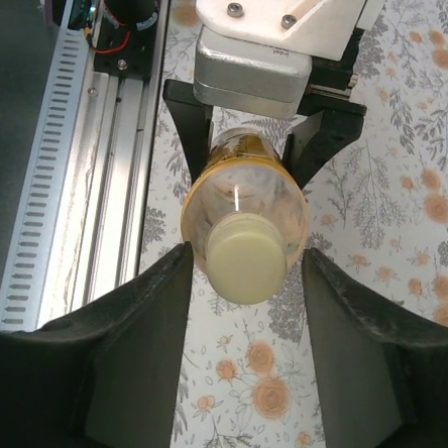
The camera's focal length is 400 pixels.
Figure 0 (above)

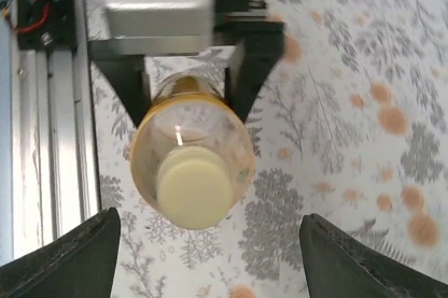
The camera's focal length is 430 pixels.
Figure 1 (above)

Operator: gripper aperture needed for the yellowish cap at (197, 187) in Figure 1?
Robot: Best guess: 3 centimetres.
